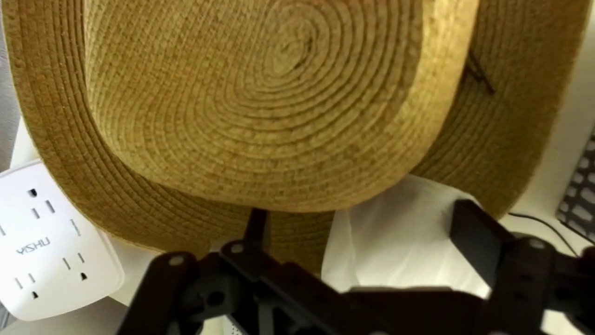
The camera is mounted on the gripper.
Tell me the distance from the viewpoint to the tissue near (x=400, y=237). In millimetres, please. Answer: 150 millimetres
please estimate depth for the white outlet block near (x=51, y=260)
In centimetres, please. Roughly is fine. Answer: 23 centimetres
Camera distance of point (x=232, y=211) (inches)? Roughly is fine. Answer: 8 inches
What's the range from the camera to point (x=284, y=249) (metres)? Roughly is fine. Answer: 0.18 metres
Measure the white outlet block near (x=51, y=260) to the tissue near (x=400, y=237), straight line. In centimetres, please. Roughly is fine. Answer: 22 centimetres
